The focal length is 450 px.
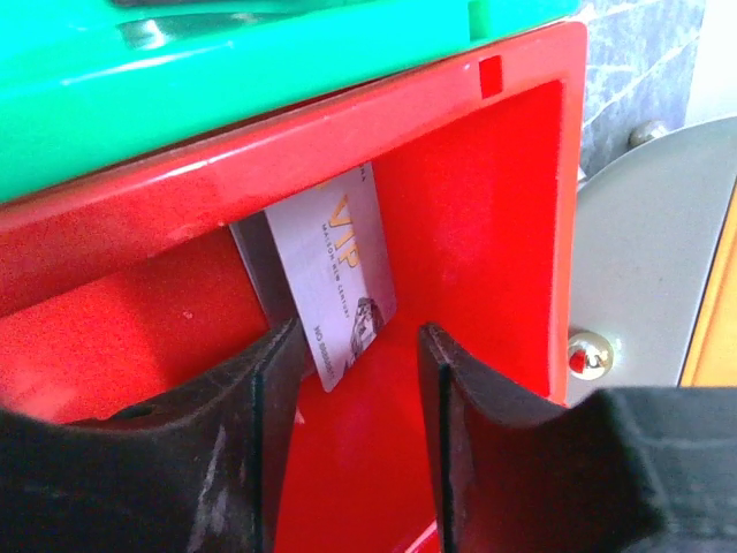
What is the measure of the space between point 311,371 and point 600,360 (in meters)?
0.134

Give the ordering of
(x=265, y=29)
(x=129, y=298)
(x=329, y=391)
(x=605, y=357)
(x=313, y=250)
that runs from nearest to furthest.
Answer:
(x=265, y=29)
(x=129, y=298)
(x=313, y=250)
(x=329, y=391)
(x=605, y=357)

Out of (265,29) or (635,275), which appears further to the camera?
(635,275)

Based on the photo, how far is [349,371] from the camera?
0.590 ft

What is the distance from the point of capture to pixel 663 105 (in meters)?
0.323

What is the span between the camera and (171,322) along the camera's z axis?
13.6 centimetres

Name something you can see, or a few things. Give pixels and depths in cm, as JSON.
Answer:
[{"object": "green bin", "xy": [230, 81], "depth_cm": 5.5}, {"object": "card", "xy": [340, 282], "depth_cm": 16.5}, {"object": "red bin", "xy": [495, 230], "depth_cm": 13.1}]

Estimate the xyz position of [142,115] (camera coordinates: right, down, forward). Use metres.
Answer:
(-0.026, -0.018, 0.050)

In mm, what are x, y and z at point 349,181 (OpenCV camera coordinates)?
(-10, -31, 155)

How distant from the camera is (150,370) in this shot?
13.7cm

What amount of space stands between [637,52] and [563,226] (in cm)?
23.3

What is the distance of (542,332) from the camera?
13.7 cm

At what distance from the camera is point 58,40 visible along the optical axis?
0.330ft

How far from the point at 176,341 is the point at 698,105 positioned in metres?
0.420

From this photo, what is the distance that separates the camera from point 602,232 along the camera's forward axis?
0.197 m

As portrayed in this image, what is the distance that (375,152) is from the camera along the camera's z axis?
7.1cm

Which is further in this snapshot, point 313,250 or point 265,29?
point 313,250

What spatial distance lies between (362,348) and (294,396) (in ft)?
0.225
